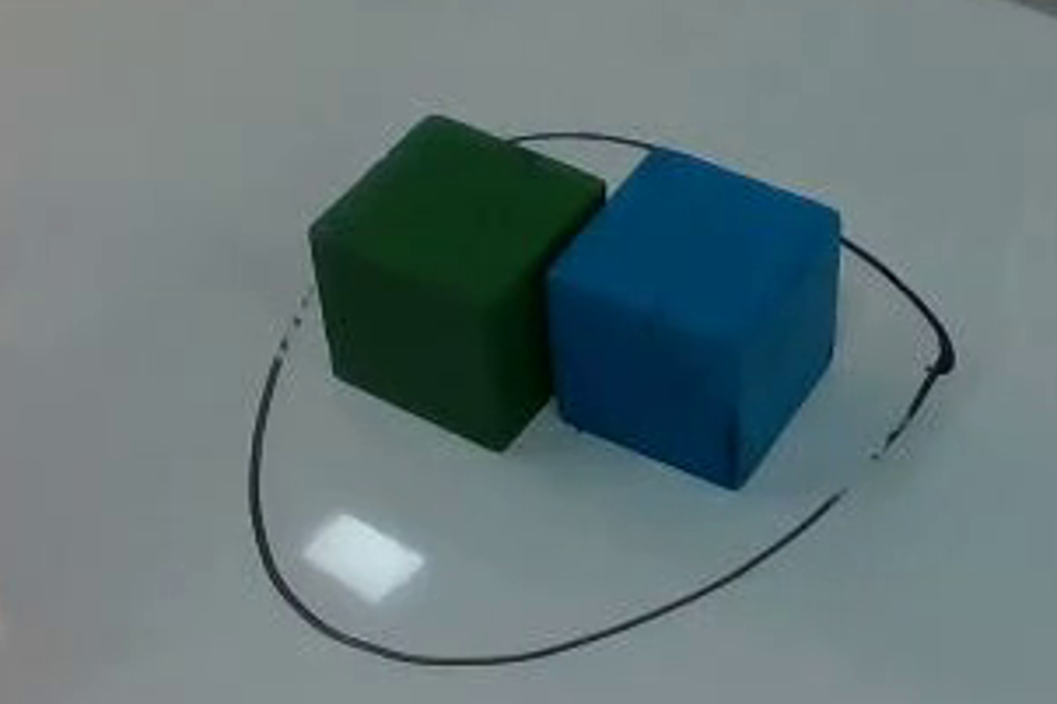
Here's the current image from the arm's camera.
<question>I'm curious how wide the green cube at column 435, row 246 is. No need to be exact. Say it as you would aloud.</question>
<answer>fifty-six millimetres</answer>
